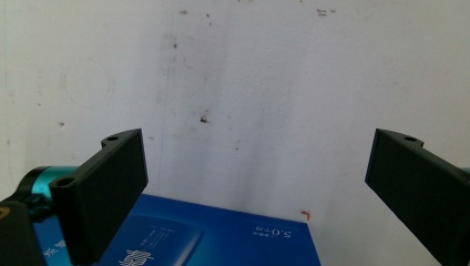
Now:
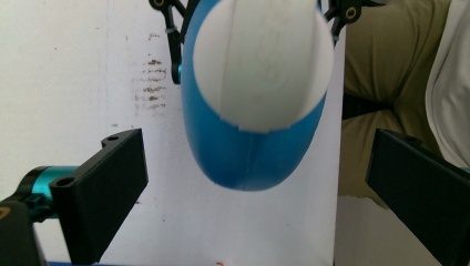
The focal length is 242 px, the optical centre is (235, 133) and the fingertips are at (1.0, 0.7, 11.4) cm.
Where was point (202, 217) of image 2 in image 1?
[289, 149]
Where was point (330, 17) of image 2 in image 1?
out of view
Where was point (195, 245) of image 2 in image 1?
[276, 185]
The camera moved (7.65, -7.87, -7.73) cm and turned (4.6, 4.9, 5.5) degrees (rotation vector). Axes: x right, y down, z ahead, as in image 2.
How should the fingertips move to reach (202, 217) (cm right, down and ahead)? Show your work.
In image 1: (289, 149)
Lens distortion: small
Corrected for the turn = (289, 149) rotated by (-4.6, -4.9, -5.5) degrees = (270, 164)
Disparity in x = 270 - 202 = 68 px
Pixels from centre = 270 - 235 = 35 px
Depth = (focal length × move right - pixels from centre × move ahead) / disparity = (242 × 7.65 - 35 × (-7.73)) / 68 = (1851.3 - (-270.55)) / 68 = 2121.85 / 68 = 31.2 cm
Right of the camera ≈ -4.3 cm
Down from the camera ≈ 11.0 cm
From the fingertips = (right, down, depth) - fingertips = (-4.3, 11.0, 31.2) - (1.0, 0.7, 11.4) = (-5.3, 10.3, 19.8) cm
Would the fingertips close on that exact spot? no
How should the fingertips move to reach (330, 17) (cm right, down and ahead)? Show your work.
In image 1: out of view, so can't triangulate
Depth by eye ≈ 13.0 cm
Right of the camera = (x - centre x) × depth / focal length = (330 - 235) × 13.0 / 242 = 5.1 cm
Down from the camera = (y - centre y) × depth / focal length = (17 - 133) × 13.0 / 242 = -6.2 cm
From the fingertips = (right, down, depth) - fingertips = (5.1, -6.2, 13.0) - (1.0, 0.7, 11.4) = (4.1, -6.9, 1.6) cm
Would the fingertips close on that exact spot? no
